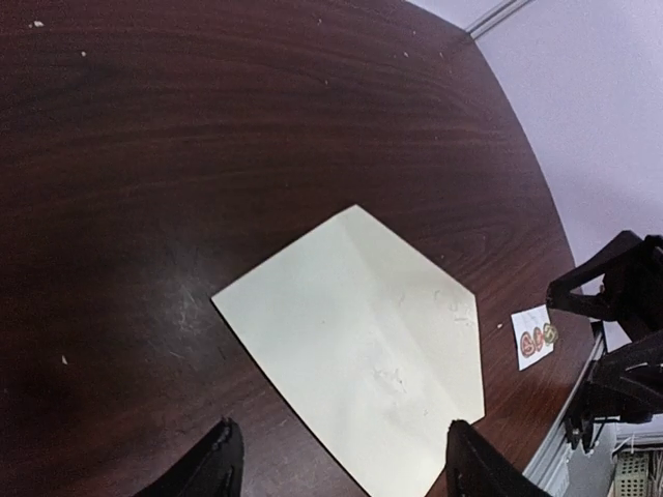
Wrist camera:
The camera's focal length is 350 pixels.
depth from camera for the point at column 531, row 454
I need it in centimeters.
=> 33.6
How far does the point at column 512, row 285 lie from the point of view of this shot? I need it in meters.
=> 0.386
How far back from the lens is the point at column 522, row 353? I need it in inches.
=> 14.3
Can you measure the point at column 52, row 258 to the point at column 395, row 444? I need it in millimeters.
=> 251
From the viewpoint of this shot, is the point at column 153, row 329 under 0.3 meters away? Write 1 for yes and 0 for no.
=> 1
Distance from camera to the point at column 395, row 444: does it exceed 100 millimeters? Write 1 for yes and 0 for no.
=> 1
